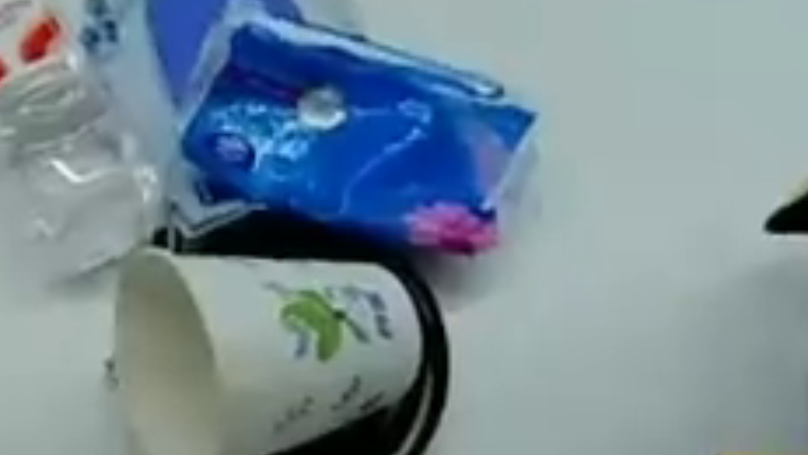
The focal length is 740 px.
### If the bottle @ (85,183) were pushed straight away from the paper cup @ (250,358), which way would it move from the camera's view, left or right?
Left

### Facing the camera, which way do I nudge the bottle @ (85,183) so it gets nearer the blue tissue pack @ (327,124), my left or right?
Left

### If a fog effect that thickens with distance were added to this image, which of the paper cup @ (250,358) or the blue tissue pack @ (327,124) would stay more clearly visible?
The paper cup

